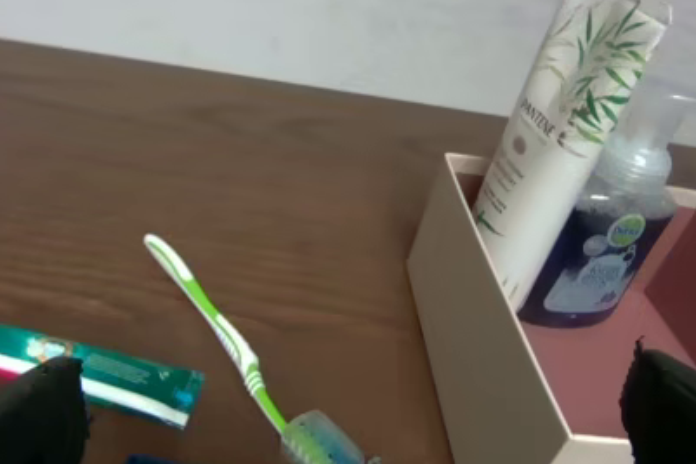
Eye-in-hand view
Prompt: Do you need to move left to be aligned with the bottle at (x=608, y=26)? True or false?
Response: false

Prompt: Do you need to move left to be aligned with the toothpaste tube at (x=137, y=384)? True or false?
Response: true

Prompt: If the end effector travels 44 centimetres straight along where it's pointed, does it stop short of the bottle at (x=608, y=26)? True or false?
Response: false

Prompt: what is distance of the toothpaste tube at (x=137, y=384) to the camera
Give it in centimetres. Answer in a sentence.
Response: The toothpaste tube at (x=137, y=384) sits about 25.9 centimetres away.

Prompt: tell me up or down in the wrist image to point at the bottle at (x=608, y=26)
Tell me briefly.
Response: Up.

